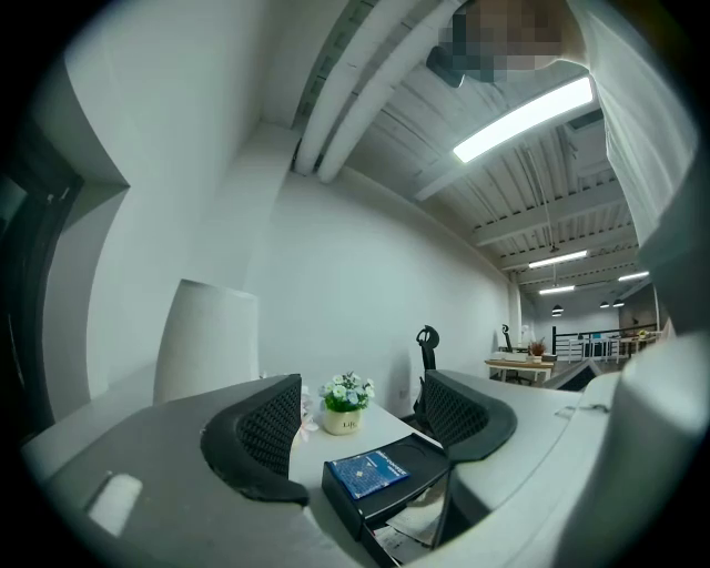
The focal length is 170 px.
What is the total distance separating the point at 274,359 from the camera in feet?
3.42

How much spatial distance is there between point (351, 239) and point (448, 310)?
1571mm

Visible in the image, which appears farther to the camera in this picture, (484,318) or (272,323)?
(484,318)

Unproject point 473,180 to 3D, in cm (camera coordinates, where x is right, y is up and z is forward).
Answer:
(146.2, 131.9, 164.4)

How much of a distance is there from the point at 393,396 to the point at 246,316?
5.666ft

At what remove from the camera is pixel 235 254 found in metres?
0.84

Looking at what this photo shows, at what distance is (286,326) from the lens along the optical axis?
1.12 meters

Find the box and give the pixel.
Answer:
[435,460]

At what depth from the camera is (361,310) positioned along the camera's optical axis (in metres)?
1.42

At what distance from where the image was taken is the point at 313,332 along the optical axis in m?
1.21

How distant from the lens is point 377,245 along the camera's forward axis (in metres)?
1.61

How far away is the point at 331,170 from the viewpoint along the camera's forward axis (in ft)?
4.23

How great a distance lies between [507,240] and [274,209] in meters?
3.87

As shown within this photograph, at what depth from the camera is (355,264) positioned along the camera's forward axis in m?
1.46

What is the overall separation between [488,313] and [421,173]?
9.066 ft

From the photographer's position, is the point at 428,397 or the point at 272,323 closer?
the point at 428,397

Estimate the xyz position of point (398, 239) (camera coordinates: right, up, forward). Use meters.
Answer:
(0.462, 0.504, 1.759)
